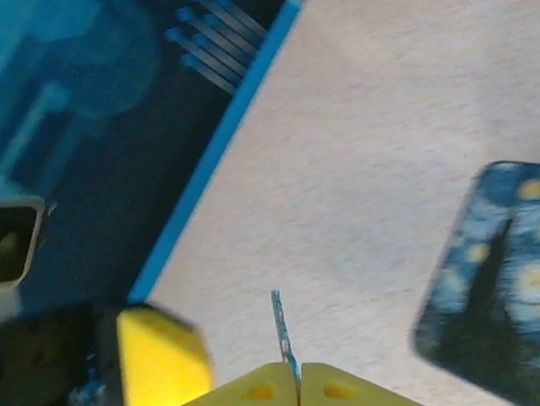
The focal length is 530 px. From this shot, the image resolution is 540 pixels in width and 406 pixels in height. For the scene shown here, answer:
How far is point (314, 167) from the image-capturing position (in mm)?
597

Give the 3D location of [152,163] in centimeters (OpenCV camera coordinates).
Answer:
(-17.9, -6.0, 81.9)

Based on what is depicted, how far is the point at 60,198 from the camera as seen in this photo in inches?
29.84

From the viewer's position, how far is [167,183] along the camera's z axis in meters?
0.84

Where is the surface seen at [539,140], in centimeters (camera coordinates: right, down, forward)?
(20.4, -4.7, 39.1)

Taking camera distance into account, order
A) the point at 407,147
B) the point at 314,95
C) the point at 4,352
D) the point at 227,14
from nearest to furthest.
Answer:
1. the point at 4,352
2. the point at 407,147
3. the point at 314,95
4. the point at 227,14

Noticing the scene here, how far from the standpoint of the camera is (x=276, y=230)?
598 millimetres

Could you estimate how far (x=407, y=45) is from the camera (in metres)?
0.57

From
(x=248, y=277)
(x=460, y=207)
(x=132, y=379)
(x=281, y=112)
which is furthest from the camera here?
(x=281, y=112)

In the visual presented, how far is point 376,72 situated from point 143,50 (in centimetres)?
37.0

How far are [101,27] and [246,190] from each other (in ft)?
1.03

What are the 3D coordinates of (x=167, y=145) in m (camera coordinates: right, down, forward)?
(-0.157, -0.088, 0.826)

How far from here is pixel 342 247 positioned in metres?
0.50

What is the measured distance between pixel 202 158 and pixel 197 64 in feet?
0.48

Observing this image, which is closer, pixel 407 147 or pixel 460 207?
pixel 460 207

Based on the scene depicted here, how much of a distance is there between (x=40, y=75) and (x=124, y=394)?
574 mm

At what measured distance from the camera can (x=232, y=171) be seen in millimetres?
739

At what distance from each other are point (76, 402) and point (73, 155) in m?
0.54

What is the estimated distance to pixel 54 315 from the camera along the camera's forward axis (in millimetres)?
261

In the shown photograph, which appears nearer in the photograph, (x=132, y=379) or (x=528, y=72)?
(x=132, y=379)

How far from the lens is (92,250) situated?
79.1 cm

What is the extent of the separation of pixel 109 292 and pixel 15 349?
58.9 cm

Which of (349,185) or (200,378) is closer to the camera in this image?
(200,378)
